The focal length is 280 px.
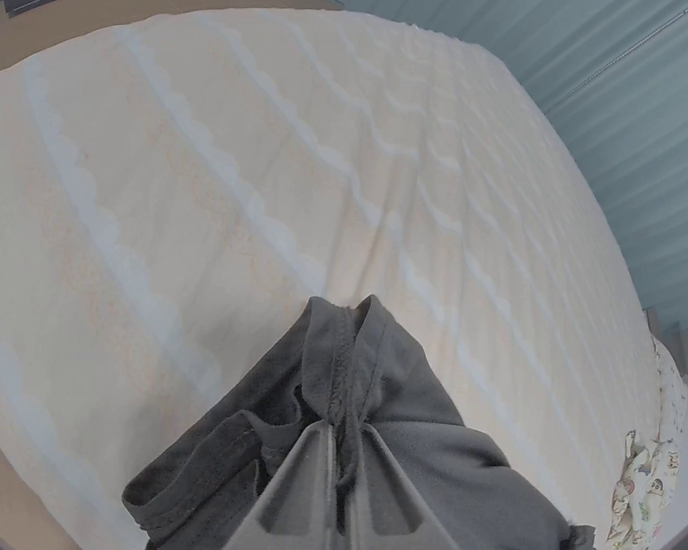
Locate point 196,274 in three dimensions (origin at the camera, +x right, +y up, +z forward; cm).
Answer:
(-7.3, 0.1, 12.8)

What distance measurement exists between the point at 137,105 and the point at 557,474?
50.9 cm

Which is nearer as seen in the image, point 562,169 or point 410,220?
point 410,220

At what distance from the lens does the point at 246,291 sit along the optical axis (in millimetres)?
138

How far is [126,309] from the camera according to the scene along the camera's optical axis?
10.5 cm

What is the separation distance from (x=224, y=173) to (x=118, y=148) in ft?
0.213

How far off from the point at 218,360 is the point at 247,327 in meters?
0.021

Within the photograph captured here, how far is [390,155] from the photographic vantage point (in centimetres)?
23.6

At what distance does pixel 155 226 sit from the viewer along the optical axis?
123 millimetres

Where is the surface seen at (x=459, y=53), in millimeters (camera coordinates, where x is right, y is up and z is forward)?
(278, 532, 535)

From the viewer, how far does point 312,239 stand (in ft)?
0.551

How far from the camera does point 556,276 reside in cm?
34.0

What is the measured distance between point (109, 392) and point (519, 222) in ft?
1.376

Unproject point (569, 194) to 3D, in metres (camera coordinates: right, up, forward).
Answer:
(0.560, 0.205, 0.566)

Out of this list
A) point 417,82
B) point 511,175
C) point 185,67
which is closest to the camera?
point 185,67

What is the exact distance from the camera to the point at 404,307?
186mm

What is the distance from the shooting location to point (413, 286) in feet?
0.643

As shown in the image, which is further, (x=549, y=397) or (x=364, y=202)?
(x=549, y=397)

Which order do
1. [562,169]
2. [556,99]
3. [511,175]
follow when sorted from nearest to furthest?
[511,175]
[562,169]
[556,99]

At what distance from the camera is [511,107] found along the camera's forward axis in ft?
1.873

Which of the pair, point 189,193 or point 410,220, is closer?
point 189,193

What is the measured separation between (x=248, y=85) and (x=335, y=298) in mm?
175

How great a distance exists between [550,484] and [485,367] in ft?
0.615
